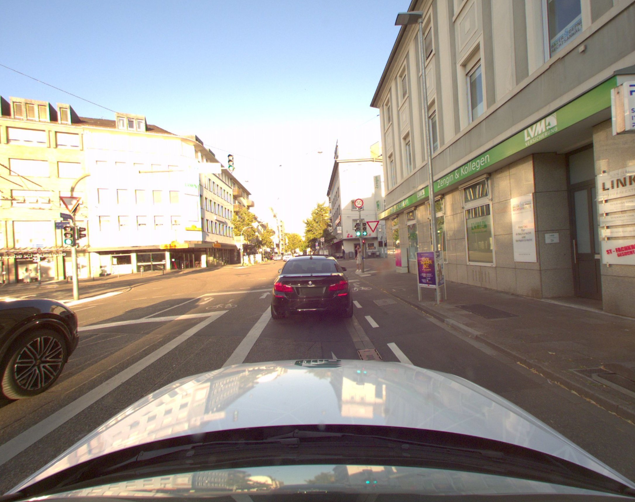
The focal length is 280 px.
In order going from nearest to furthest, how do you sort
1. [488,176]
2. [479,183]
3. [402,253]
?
[488,176] < [479,183] < [402,253]

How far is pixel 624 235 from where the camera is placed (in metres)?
4.70

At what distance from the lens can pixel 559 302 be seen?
235 inches

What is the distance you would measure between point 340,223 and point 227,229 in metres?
19.8

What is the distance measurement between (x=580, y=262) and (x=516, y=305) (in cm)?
177

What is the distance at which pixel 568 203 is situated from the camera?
6433 mm

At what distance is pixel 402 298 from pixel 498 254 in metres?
2.84

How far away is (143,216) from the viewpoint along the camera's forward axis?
3316cm

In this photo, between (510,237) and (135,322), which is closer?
(135,322)

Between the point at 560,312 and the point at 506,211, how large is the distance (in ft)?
10.0

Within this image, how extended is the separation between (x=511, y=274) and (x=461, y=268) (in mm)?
2427

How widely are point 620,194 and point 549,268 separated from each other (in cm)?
225

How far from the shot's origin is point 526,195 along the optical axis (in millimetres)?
6665

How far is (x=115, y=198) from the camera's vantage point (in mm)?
32000

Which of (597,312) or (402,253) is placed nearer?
(597,312)

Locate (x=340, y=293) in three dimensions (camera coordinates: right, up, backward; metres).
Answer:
(0.45, -0.87, -5.85)

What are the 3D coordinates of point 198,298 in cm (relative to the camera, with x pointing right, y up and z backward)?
(-424, -169, -1006)

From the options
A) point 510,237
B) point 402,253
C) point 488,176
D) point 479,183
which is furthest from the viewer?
point 402,253

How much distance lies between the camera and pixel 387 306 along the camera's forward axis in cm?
746

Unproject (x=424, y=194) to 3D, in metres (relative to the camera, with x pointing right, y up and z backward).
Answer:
(4.25, 2.25, -11.44)

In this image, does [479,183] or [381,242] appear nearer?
[479,183]

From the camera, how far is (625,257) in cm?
467

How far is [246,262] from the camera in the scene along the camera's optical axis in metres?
46.8
